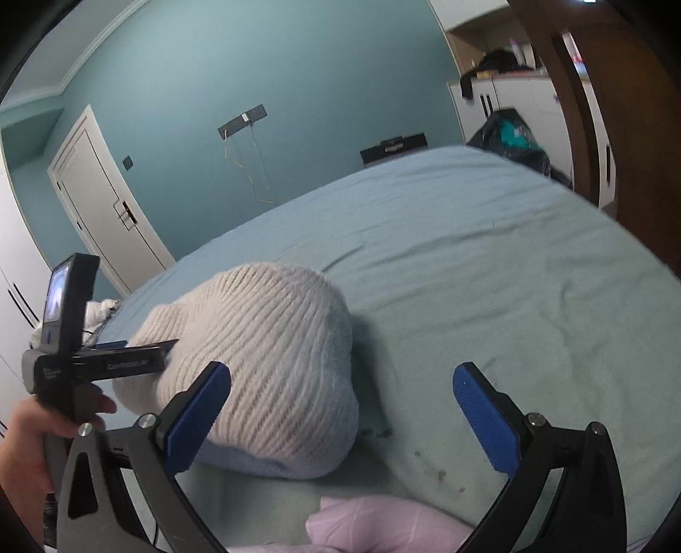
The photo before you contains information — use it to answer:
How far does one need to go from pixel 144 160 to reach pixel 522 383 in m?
1.946

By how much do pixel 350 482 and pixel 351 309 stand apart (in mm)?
211

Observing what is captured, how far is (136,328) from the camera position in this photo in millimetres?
612

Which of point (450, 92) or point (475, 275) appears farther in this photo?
point (450, 92)

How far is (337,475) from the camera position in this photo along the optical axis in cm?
18.4

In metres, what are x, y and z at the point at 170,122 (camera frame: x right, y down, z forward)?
(-1.025, -0.991, 1.073)

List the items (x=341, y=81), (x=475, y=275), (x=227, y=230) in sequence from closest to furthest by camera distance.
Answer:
(x=475, y=275) < (x=341, y=81) < (x=227, y=230)

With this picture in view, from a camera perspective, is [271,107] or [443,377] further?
[271,107]

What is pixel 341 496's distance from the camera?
0.543ft

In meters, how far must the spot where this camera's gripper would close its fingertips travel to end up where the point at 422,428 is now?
0.121

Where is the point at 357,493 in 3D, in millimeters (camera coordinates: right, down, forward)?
(13, 169, 165)

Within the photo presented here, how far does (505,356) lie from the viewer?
0.206 metres

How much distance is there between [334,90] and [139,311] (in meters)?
1.412

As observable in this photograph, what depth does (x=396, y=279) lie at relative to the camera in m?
0.347

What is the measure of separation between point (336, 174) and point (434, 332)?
4.483 ft

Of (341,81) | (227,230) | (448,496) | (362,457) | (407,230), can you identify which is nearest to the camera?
(448,496)

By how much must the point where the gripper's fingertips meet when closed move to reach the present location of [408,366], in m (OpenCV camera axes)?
(0.064, 0.041, 0.113)

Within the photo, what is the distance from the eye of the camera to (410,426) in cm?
19.5

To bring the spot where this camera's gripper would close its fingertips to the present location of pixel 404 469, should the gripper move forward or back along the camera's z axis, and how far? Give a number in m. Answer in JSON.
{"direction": "forward", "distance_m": 0.039}

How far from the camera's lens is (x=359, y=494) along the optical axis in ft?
0.536

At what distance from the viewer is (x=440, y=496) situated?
13.7 cm

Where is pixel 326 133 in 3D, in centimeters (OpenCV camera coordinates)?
(-8.6, -86.5, 128.1)

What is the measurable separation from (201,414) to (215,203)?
5.356 ft

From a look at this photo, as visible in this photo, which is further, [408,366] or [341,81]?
[341,81]

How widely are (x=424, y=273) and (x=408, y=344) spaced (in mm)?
114

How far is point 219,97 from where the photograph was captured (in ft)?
3.479

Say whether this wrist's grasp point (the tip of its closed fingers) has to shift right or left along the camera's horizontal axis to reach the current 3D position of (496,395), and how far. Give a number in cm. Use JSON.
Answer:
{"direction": "right", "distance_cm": 5.7}
